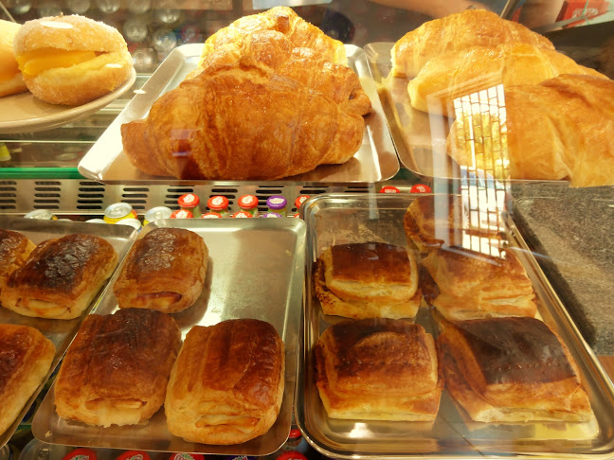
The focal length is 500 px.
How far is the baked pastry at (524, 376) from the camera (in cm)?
39.7
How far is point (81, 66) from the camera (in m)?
0.386
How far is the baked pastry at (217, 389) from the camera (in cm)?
38.3
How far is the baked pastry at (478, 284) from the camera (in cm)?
46.3
